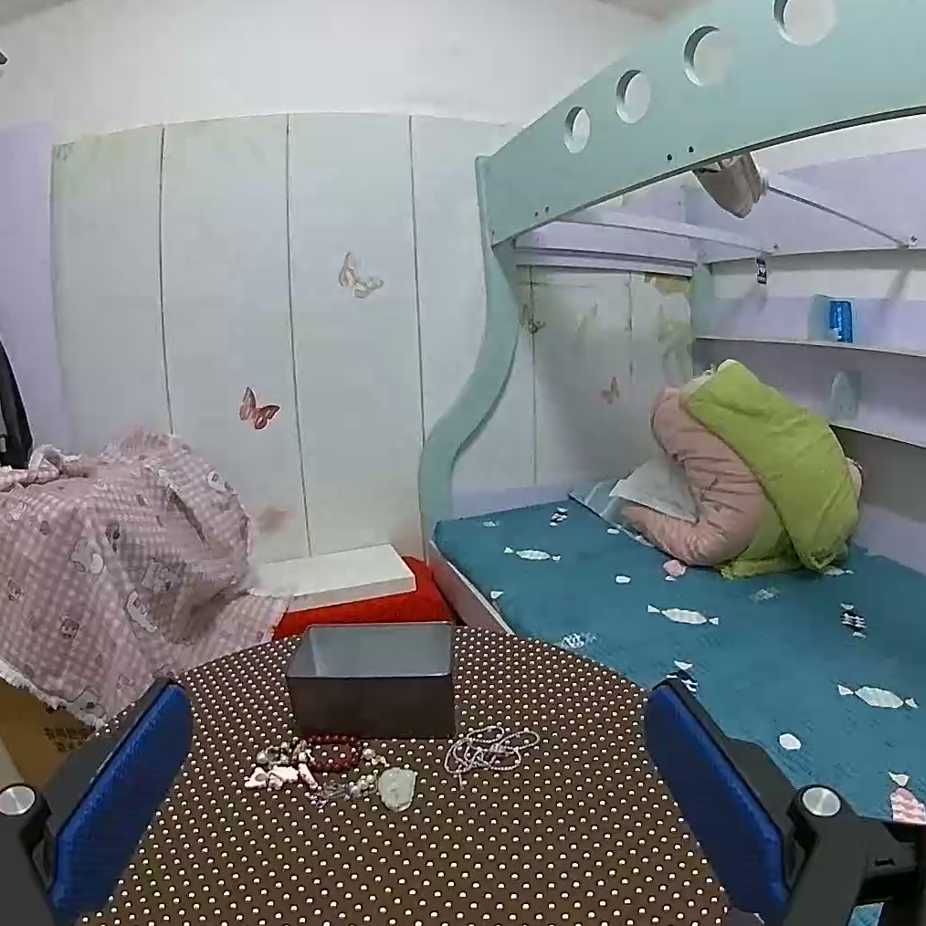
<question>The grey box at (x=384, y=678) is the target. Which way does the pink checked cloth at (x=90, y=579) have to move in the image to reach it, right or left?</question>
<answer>right</answer>
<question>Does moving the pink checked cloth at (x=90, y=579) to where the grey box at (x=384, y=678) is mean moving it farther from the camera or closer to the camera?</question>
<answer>closer</answer>
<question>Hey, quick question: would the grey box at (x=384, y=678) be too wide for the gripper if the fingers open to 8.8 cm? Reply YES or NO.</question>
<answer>YES</answer>
